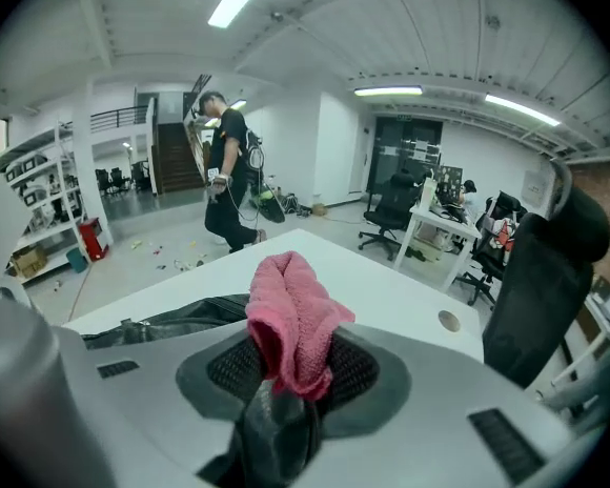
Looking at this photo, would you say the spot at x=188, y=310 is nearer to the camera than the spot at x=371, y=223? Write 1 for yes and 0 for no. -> 1
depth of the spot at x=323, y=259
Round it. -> About 0.43 meters.
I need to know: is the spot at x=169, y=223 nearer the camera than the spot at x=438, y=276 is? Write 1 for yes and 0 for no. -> 0
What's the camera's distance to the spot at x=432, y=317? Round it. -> About 0.27 meters.
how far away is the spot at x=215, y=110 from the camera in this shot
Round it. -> About 0.90 meters.
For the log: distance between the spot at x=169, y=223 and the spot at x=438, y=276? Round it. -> About 4.18 meters.
